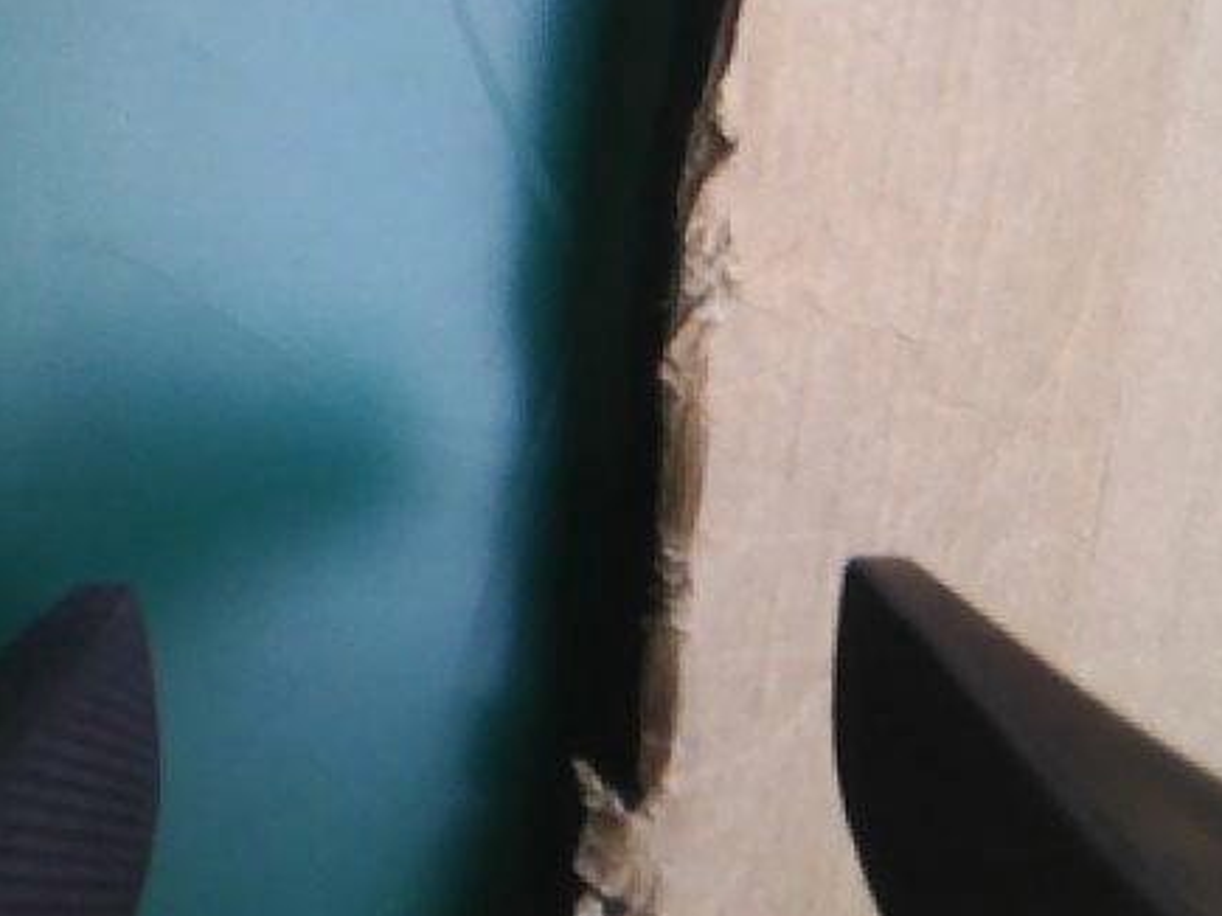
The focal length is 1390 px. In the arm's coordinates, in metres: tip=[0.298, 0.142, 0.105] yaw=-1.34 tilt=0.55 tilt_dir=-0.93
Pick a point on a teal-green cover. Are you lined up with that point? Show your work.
Teal-green cover: at (9, 122)
Spot straight below the gripper: (338, 561)
Error right in the picture ≈ -0.031 m
Error up in the picture ≈ 0.048 m
Picture right, in the arm's axes = (cos(yaw), sin(yaw)) = (cos(-1.34), sin(-1.34)) = (0.229, -0.973)
Picture up, in the arm's axes = (-sin(yaw), cos(yaw)) = (0.973, 0.229)
Move = error right · picture right + error up · picture up = -0.031 · (0.229, -0.973) + 0.048 · (0.973, 0.229) = (0.040, 0.041) m
Goal = tip + move = (0.298, 0.142) + (0.040, 0.041) = (0.338, 0.183) m
Length of the move = √(0.040² + 0.041²) = 0.057 m
Lined up (within 0.02 m)? 0.057 ≥ 0.02, so no
